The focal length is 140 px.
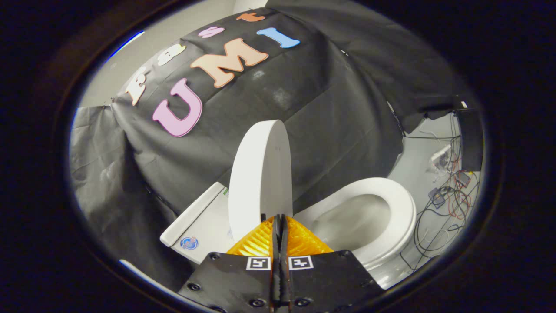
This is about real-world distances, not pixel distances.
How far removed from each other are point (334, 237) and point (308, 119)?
0.586m

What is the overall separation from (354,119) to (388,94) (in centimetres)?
46.2

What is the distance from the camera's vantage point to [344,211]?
0.371 metres

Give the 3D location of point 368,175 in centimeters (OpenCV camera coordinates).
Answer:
(51.5, 8.9, 73.1)

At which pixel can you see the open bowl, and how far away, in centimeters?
(351, 224), 34.2 centimeters

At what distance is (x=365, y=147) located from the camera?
713 mm

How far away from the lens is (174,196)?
22.75 inches

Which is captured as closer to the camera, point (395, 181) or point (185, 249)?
point (185, 249)

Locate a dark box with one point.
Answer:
(471, 134)

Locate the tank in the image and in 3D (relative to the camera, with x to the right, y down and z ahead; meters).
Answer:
(197, 220), at (-0.214, 0.169, 0.288)

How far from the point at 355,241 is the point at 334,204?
14.7cm

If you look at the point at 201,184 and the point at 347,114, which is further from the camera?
the point at 347,114

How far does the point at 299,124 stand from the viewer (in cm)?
65.4

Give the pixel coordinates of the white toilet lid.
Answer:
(260, 173)

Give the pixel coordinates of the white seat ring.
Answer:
[402, 208]

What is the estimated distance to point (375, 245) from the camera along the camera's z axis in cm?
18.4

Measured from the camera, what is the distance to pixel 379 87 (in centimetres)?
69.4

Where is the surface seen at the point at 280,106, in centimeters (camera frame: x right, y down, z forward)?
(-0.6, -30.1, 62.7)

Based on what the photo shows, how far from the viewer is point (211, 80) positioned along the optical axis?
0.519 metres

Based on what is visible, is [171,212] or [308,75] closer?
[171,212]

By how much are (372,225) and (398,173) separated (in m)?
0.619

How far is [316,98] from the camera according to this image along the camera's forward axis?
649mm
